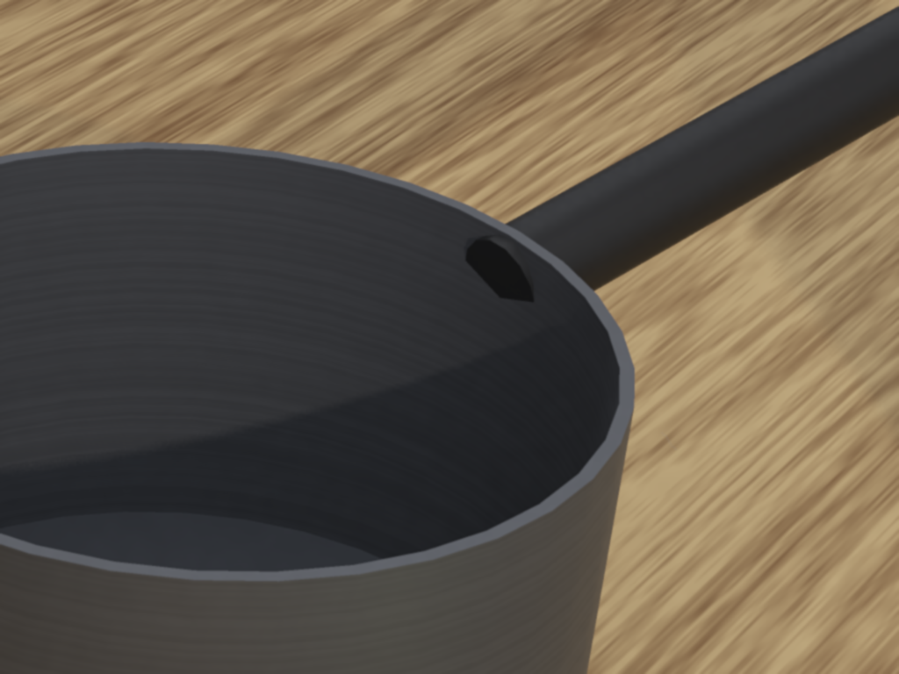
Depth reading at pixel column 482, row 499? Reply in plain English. Around 786 mm.
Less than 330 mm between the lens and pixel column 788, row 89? no
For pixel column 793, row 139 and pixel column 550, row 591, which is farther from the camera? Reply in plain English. Pixel column 793, row 139 is further.
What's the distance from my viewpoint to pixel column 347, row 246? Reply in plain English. About 784 mm from the camera.
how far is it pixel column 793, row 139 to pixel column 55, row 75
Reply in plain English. ~293 mm
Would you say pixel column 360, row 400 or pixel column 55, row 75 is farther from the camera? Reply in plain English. The more distant is pixel column 55, row 75.
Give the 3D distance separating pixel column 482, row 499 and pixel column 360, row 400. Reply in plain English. About 37 mm apart.
